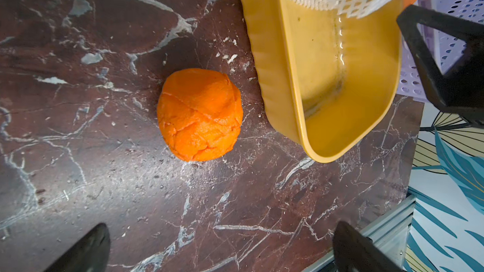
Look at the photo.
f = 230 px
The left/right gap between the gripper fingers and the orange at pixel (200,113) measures 14 millimetres left.
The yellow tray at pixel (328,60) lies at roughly 287 millimetres from the camera.
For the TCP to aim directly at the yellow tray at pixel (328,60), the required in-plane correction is 136 millimetres right and 5 millimetres up.
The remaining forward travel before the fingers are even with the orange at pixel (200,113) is 67 millimetres.
